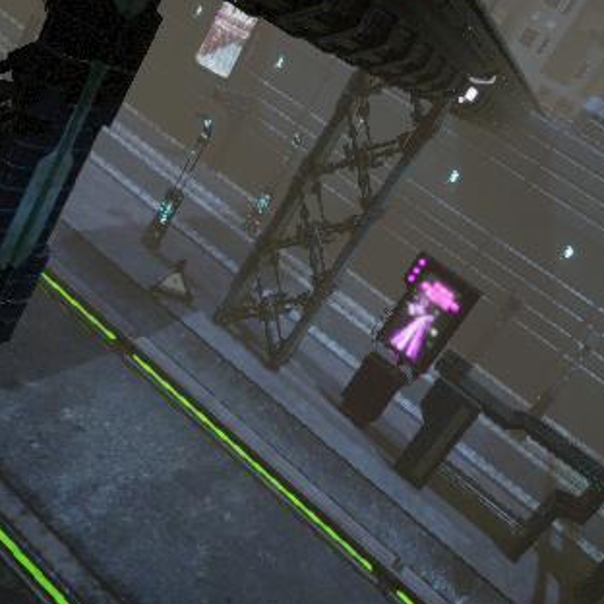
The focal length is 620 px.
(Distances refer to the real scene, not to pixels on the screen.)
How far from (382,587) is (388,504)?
2333mm

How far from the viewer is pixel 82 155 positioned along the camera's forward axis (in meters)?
6.68

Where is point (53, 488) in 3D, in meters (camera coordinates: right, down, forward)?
(-5.47, 4.02, 14.76)

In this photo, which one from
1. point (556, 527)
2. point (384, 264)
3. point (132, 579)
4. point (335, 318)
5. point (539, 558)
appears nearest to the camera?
point (132, 579)

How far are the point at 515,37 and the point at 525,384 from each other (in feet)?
80.7

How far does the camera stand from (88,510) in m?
14.8

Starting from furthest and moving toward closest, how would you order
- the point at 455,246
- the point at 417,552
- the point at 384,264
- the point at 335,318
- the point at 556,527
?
the point at 384,264, the point at 455,246, the point at 335,318, the point at 556,527, the point at 417,552

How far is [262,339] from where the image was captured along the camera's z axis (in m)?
22.6

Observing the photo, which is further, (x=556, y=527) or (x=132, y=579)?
(x=556, y=527)

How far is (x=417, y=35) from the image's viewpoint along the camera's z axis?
428 inches

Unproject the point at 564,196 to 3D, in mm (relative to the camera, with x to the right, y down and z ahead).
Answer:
(12542, -5109, 28382)

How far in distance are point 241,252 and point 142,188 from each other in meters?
5.38

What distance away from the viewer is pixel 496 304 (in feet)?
101

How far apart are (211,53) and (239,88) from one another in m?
2.73

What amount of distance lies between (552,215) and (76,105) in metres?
26.9

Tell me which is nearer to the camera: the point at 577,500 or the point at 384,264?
the point at 577,500

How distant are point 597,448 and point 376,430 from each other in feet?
49.0

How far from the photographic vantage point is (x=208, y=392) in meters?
19.2

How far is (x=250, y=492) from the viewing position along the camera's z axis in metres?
17.8

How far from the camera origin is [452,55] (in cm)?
1355

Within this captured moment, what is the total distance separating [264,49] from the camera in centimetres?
3359

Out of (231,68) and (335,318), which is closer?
(335,318)

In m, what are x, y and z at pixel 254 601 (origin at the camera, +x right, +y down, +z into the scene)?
(-1.01, 6.65, 15.09)
